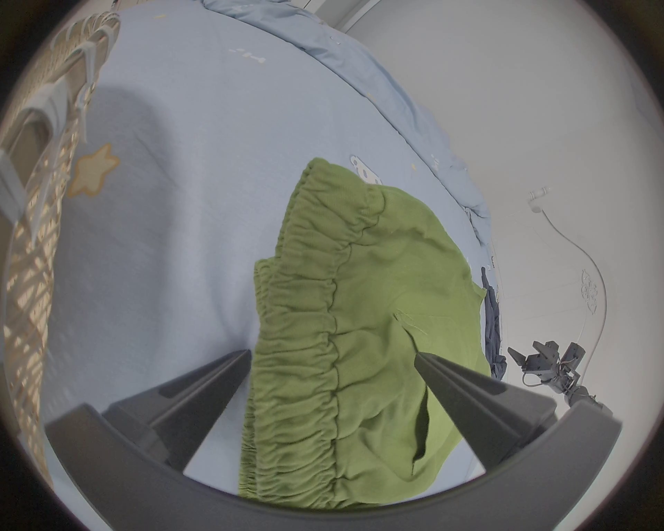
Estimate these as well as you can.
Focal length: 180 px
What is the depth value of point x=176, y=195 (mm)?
72 mm
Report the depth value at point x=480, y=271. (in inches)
20.8 in
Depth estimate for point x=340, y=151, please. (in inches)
6.7 in
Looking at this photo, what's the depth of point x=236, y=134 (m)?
0.101 m
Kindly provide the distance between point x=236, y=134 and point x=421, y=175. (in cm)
36.1 cm
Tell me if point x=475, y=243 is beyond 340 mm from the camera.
yes
